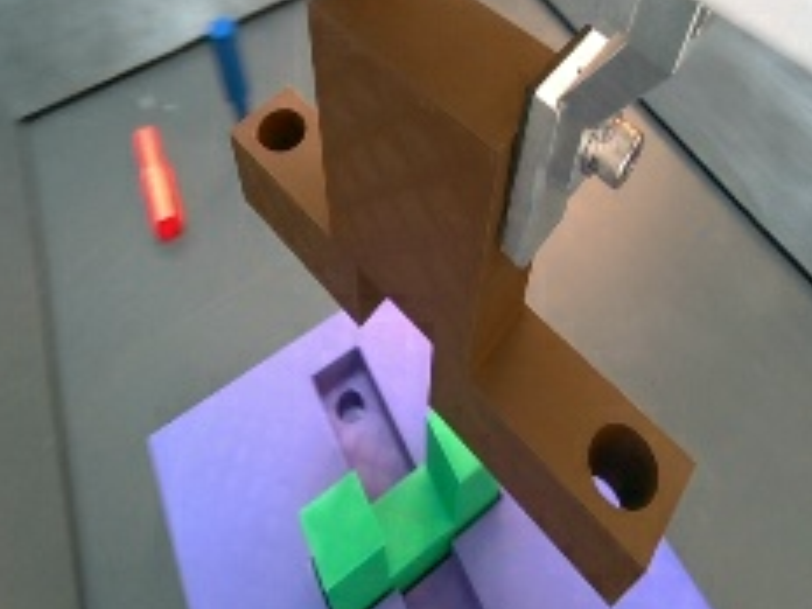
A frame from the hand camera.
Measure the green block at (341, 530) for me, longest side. I make the green block at (341, 530) about 6.1 cm.
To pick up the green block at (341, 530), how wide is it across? Around 3.0 cm across.
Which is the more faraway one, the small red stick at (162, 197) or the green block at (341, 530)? The small red stick is more distant.
